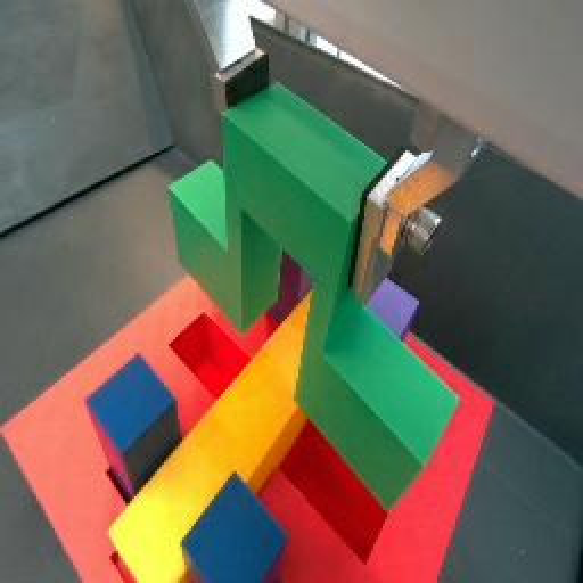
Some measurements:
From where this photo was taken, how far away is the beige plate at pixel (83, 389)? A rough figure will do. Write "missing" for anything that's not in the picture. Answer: missing
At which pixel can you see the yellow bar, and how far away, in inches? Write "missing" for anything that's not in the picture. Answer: (224, 458), 7 inches
